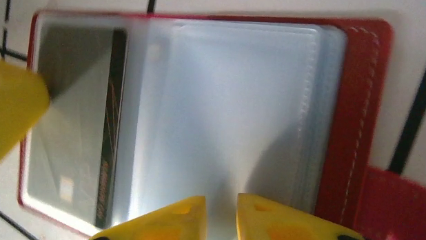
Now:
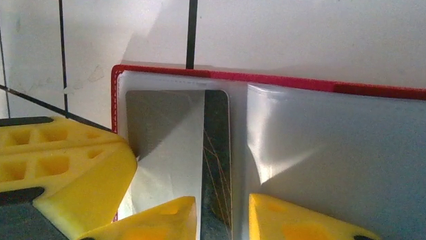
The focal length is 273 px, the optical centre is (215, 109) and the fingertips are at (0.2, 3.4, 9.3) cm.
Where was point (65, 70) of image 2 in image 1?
[10, 2]
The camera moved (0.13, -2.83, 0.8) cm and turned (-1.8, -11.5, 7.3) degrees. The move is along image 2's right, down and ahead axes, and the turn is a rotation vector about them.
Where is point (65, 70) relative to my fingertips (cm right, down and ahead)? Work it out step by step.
Match in image 1: (10, 2)
Lens distortion: small
Corrected for the turn = (10, 2) rotated by (1.8, 11.5, -7.3) degrees = (73, 26)
Disparity in y = 26 - 70 = -44 px
Pixels from centre = 26 - 109 = -83 px
Depth = (focal length × move down - pixels from centre × move ahead) / disparity = (273 × (-2.83) - (-83) × 0.8) / (-44) = (-772.59 - (-66.4)) / (-44) = -706.19 / (-44) = 16.0 cm
Right of the camera = (x - centre x) × depth / focal length = (65 - 215) × 16.0 / 273 = -8.8 cm
Down from the camera = (y - centre y) × depth / focal length = (70 - 109) × 16.0 / 273 = -2.3 cm
From the fingertips = (right, down, depth) - fingertips = (-8.8, -2.3, 16.0) - (0.2, 3.4, 9.3) = (-9.0, -5.7, 6.7) cm
Between the fingers? no
